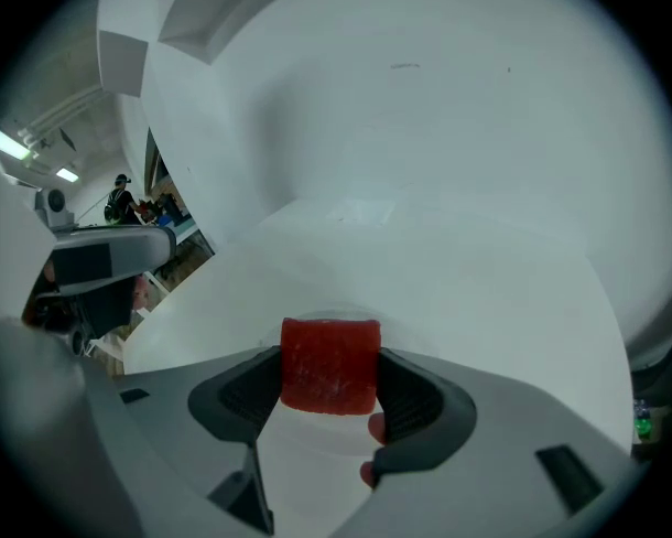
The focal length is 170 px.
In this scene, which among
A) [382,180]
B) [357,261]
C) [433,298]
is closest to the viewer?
[433,298]

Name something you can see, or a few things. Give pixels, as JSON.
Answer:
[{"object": "plate", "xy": [314, 451]}]

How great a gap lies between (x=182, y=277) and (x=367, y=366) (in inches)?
106.78

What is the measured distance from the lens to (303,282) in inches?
9.43

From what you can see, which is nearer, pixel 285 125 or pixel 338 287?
pixel 338 287

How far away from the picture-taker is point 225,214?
1.770 ft

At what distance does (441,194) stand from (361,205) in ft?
0.557

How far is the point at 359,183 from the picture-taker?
0.354 metres

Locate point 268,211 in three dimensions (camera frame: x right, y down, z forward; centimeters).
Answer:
(-27.2, -23.1, 61.8)

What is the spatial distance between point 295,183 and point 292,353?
0.481m

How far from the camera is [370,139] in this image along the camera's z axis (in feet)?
0.894

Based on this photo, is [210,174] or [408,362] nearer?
[408,362]

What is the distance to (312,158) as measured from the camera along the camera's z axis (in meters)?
0.365

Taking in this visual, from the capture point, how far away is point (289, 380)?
87mm

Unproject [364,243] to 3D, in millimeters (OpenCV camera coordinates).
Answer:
(47, -43, 275)

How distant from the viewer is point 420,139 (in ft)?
0.749

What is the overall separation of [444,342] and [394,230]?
19.6 cm

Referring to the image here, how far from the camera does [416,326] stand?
163mm
